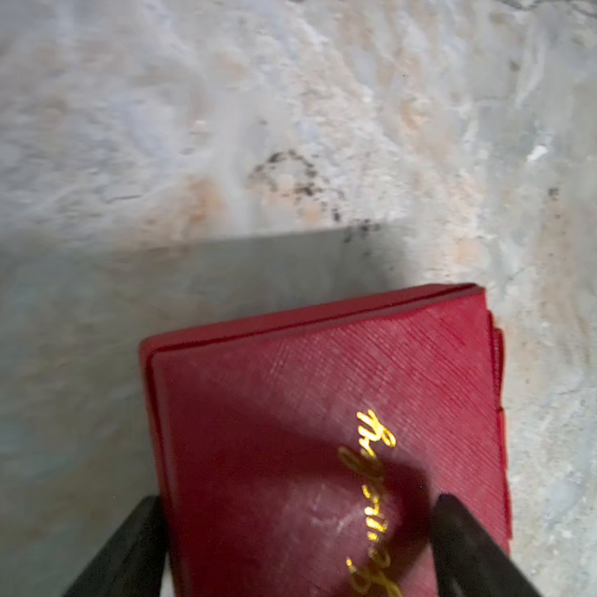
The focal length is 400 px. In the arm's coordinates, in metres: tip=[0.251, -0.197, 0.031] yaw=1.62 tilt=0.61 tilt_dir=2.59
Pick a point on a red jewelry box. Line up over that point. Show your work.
Red jewelry box: pixel (318, 401)
Spot straight below the gripper: (294, 509)
Gap right in the picture ≈ 0.002 m
Gap up in the picture ≈ 0.026 m
Picture right, in the arm's axes = (cos(yaw), sin(yaw)) = (cos(1.62), sin(1.62)) = (-0.049, 0.999)
Picture up, in the arm's axes = (-sin(yaw), cos(yaw)) = (-0.999, -0.049)
Move = gap right * picture right + gap up * picture up = 0.002 * (-0.049, 0.999) + 0.026 * (-0.999, -0.049) = (-0.026, 0.001) m
Goal = tip + move = (0.251, -0.197) + (-0.026, 0.001) = (0.225, -0.196) m
Length of the move = sqrt((-0.026)^2 + 0.001^2) = 0.026 m
Lined up before moving (within 0.02 m)? 0.026 >= 0.02, so no
